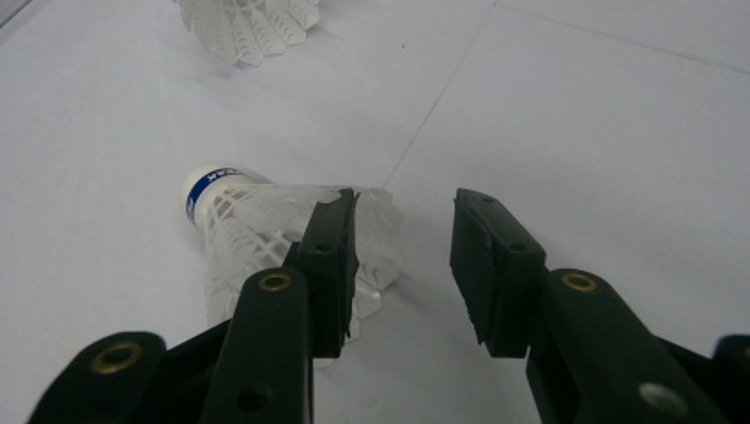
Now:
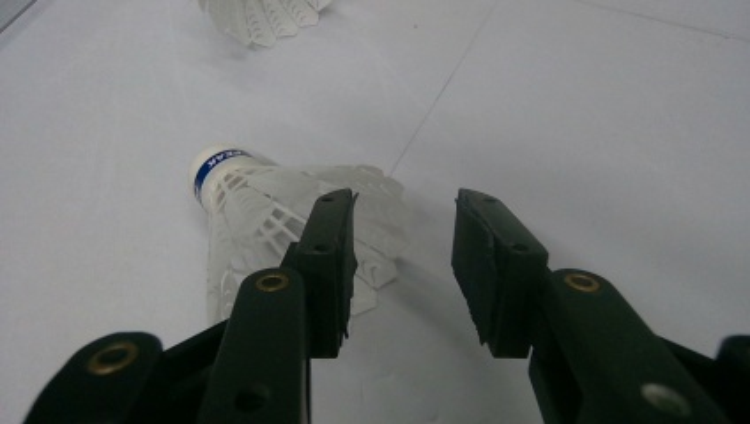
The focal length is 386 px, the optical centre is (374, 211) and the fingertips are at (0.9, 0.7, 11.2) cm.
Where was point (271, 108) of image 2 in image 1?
[259, 128]
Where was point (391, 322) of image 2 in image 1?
[392, 326]
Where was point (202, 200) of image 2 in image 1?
[195, 220]
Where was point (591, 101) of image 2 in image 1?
[581, 118]
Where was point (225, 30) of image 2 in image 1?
[211, 49]
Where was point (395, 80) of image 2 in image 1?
[384, 100]
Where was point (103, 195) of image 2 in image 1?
[89, 216]
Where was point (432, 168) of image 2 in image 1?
[425, 182]
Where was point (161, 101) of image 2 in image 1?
[147, 120]
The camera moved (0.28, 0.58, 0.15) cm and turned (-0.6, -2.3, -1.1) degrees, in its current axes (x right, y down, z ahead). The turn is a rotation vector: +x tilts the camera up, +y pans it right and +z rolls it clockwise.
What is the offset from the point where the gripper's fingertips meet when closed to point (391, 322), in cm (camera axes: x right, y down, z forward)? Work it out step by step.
In image 1: (392, 326)
Lens distortion: too large to triangulate
Estimated depth ~ 12.7 cm
Right of the camera = (x - centre x) * depth / focal length = (391 - 374) * 12.7 / 386 = 0.6 cm
Down from the camera = (y - centre y) * depth / focal length = (322 - 211) * 12.7 / 386 = 3.7 cm
Offset = (right, down, depth) - fingertips = (0.6, 3.7, 12.7) - (0.9, 0.7, 11.2) = (-0.3, 3.0, 1.5) cm
If I closed now, would that point be between the fingertips? no
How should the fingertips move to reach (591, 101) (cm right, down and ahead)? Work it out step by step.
In image 1: (581, 118)
Lens distortion: small
Without the rotation = (581, 118) rotated by (0.6, 2.3, 1.1) degrees = (604, 116)
Parallax in y = 116 - 101 = 15 px
Pixels from centre = 116 - 211 = -95 px
Depth = (focal length * move down - pixels from centre * move ahead) / parallax = (386 * 0.58 - (-95) * 0.15) / 15 = (223.88 - (-14.25)) / 15 = 238.13 / 15 = 15.9 cm
Right of the camera = (x - centre x) * depth / focal length = (591 - 374) * 15.9 / 386 = 8.9 cm
Down from the camera = (y - centre y) * depth / focal length = (101 - 211) * 15.9 / 386 = -4.5 cm
Offset = (right, down, depth) - fingertips = (8.9, -4.5, 15.9) - (0.9, 0.7, 11.2) = (8.0, -5.2, 4.7) cm
If I closed now, would that point be between the fingertips? no
